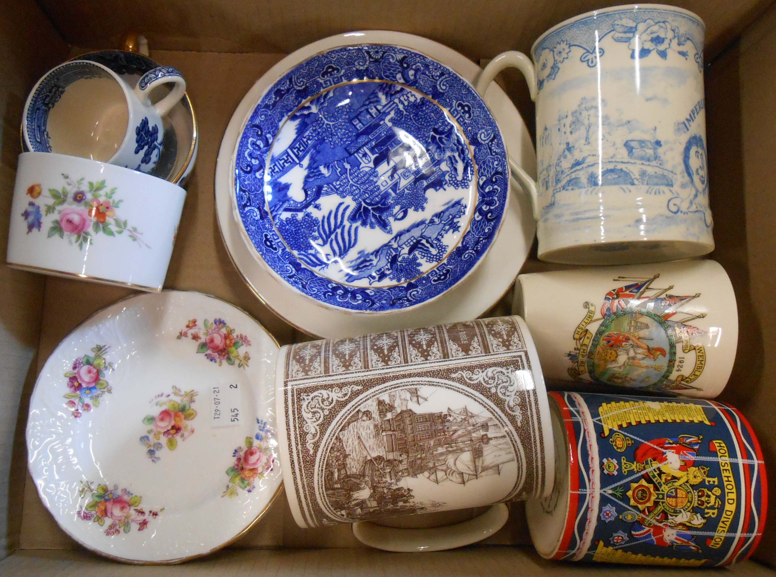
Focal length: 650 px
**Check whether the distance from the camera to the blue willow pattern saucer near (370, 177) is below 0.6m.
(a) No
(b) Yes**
(b) Yes

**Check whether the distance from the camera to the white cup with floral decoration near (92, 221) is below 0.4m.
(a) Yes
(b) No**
(a) Yes

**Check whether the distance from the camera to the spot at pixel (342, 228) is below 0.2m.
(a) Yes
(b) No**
(b) No

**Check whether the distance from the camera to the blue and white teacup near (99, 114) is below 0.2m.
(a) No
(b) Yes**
(a) No

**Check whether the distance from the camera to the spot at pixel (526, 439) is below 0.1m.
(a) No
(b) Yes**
(a) No

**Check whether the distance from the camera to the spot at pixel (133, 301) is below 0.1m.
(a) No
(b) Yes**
(a) No

